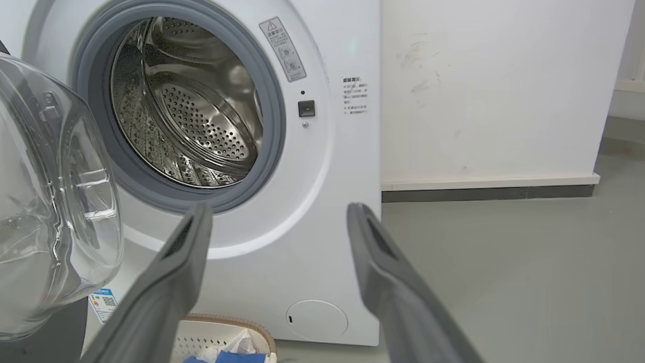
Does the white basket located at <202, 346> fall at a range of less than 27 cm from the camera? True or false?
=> false
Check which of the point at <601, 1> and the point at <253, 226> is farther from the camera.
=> point at <601, 1>
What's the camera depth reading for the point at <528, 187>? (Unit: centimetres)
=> 112.3
